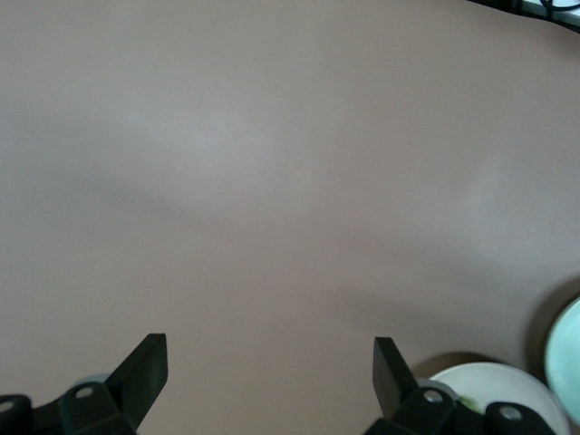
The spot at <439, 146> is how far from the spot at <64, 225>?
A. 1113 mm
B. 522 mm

B. 522 mm

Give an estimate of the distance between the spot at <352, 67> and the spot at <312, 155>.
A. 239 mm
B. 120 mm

B. 120 mm

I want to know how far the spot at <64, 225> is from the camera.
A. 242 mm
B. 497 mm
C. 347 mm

B. 497 mm

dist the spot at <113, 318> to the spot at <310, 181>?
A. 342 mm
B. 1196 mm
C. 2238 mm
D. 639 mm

A. 342 mm

